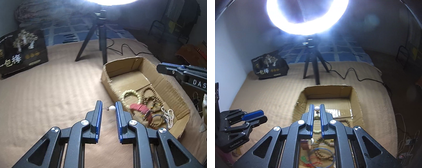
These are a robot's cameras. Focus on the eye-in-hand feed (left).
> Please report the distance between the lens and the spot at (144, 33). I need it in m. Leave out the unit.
1.606
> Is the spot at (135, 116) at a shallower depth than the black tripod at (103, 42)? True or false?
true
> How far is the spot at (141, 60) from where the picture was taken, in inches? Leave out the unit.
12.5
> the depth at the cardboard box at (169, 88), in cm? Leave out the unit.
25.6
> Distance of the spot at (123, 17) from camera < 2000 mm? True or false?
true
